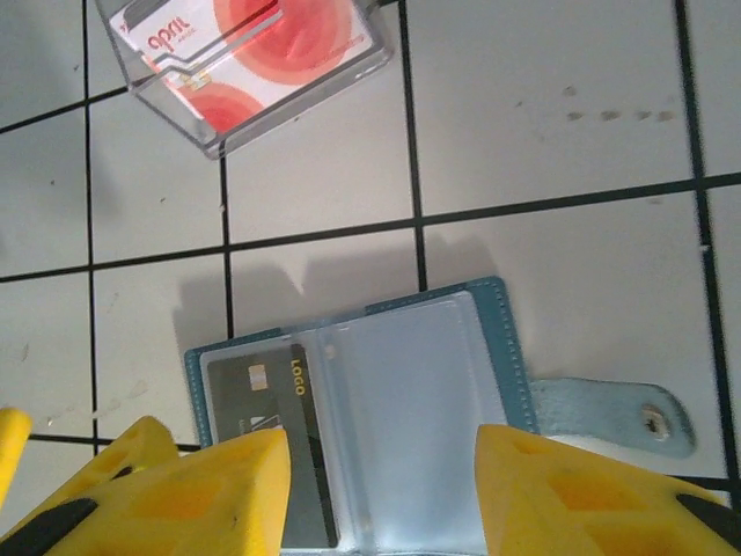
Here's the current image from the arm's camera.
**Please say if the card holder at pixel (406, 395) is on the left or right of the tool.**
right

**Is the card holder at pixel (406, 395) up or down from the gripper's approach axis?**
down

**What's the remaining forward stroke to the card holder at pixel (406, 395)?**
0.076 m

